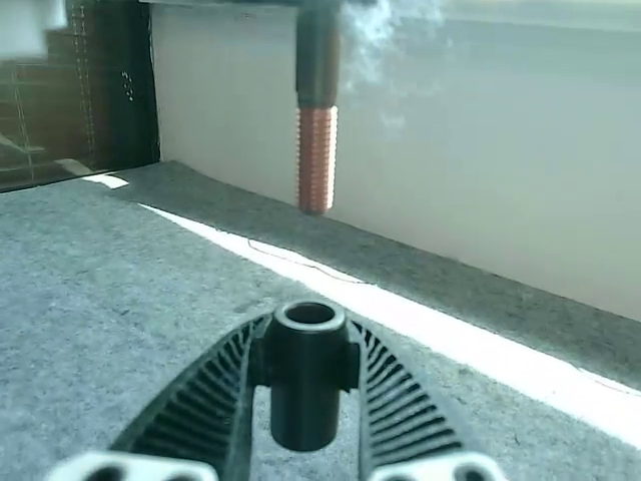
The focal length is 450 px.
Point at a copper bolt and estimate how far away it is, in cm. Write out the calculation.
Position in the image: (316, 122)
Endpoints: (316, 213), (318, 108)
Size in the image = √((318 - 316)² + (213 - 108)²) = 105 px
Actual size ≈ 2.5 cm
Distance from the camera = focal length · actual size / size in the image = 450 · 2.5 / 105 = 10.7 cm
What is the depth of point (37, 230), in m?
0.503
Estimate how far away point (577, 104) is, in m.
0.397
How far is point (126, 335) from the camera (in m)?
0.351
